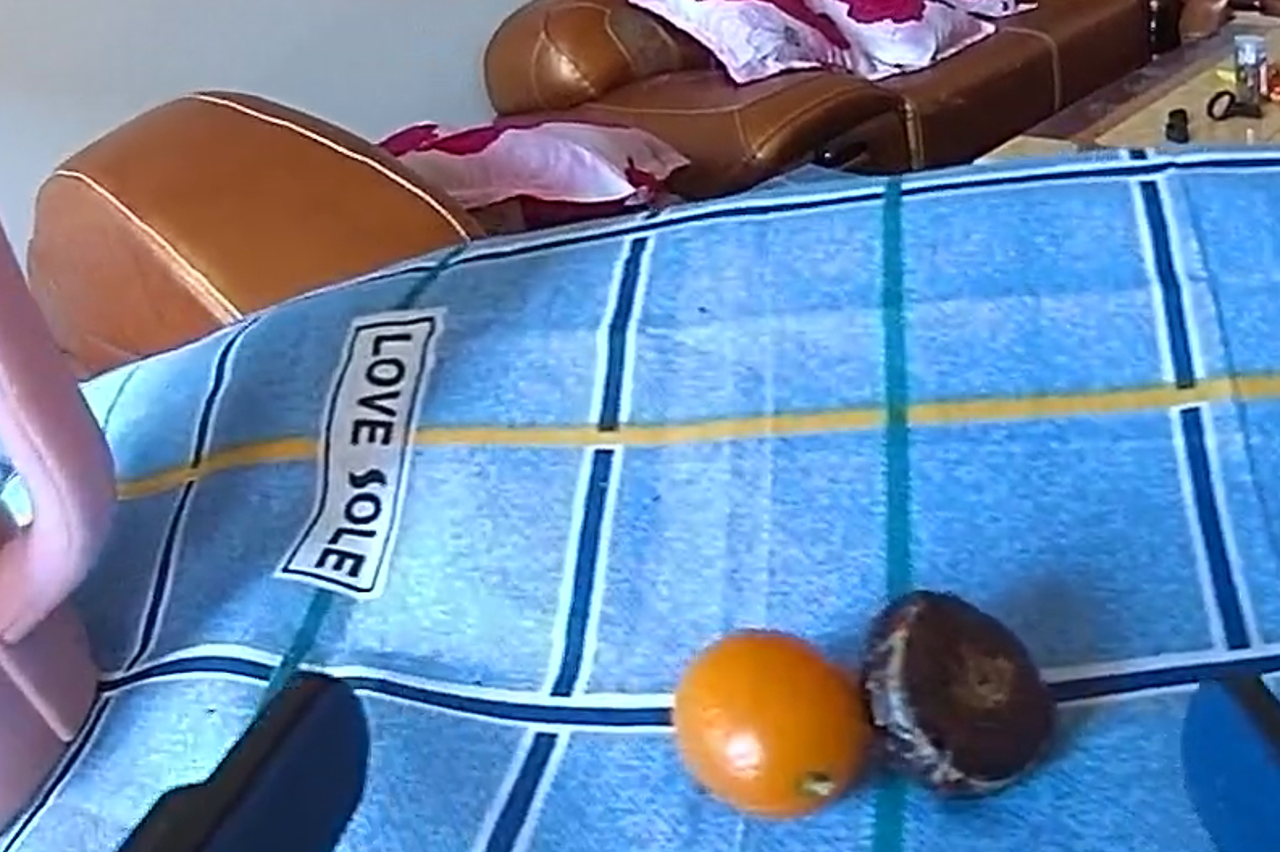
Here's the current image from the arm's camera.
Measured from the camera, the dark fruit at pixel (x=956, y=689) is seven inches away.
